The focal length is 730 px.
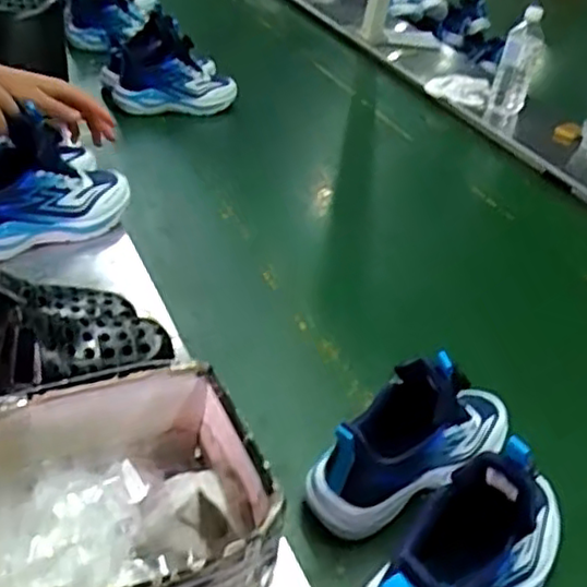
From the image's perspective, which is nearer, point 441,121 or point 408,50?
point 441,121

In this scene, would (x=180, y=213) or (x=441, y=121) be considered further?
(x=441, y=121)

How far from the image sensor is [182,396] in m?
0.575

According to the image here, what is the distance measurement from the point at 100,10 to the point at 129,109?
0.363 m

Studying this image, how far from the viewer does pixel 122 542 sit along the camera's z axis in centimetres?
48.5

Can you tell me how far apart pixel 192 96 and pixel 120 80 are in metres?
0.134

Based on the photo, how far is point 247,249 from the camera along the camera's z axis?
97.1 centimetres

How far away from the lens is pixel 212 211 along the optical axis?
1043 millimetres

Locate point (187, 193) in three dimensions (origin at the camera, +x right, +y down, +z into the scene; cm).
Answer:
(-15.7, -14.7, 106.5)

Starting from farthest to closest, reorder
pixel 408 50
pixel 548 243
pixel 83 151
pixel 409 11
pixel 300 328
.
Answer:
pixel 409 11, pixel 408 50, pixel 548 243, pixel 83 151, pixel 300 328

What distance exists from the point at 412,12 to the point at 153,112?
1.221 meters

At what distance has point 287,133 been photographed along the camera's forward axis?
4.486ft

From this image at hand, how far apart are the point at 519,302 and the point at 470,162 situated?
34.2 centimetres

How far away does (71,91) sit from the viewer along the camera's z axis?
0.942 metres

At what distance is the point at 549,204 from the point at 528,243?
0.088 meters

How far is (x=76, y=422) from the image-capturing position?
53.5 cm

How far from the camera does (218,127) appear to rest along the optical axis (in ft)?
4.447

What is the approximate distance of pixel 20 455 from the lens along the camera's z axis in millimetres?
519

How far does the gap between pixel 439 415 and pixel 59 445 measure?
1.017 ft

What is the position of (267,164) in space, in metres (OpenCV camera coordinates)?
(-0.049, -0.246, 1.379)

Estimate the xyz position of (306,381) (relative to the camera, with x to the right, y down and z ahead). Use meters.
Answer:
(0.014, 0.095, 0.788)

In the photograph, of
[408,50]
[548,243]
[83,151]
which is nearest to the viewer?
[83,151]

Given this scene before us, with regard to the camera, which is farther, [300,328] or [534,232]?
[534,232]
